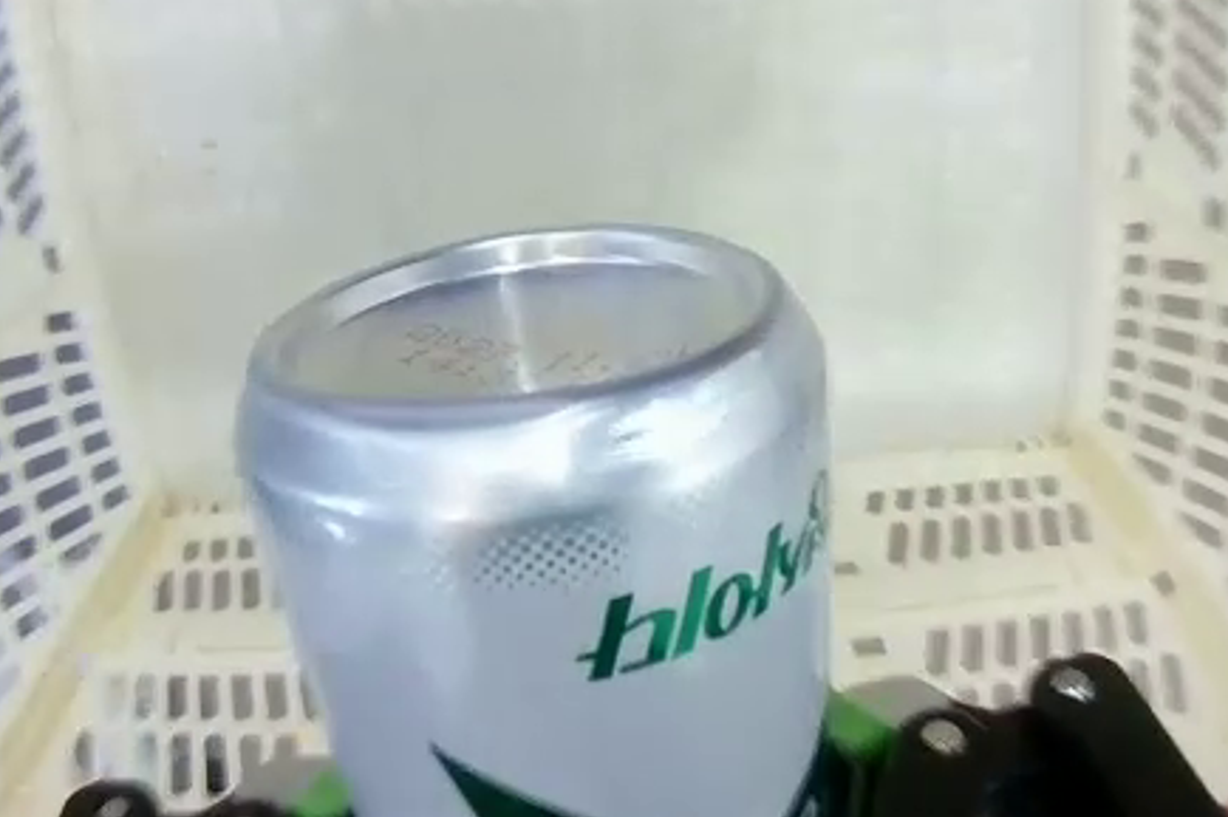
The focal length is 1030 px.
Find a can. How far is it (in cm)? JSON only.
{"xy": [533, 450], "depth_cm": 8.0}
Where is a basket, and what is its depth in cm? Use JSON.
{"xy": [986, 4], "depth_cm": 29.9}
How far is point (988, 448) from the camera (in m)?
0.366
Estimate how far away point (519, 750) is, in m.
0.088
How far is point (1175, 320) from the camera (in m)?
0.274
